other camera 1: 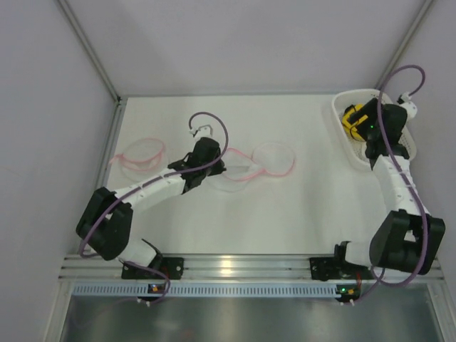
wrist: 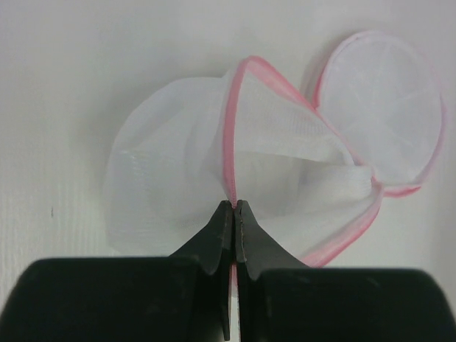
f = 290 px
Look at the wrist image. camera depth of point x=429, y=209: 32.3 centimetres
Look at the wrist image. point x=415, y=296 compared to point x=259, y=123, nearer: point x=415, y=296
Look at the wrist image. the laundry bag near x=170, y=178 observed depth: 20.5 centimetres
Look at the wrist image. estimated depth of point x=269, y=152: 22.4 centimetres
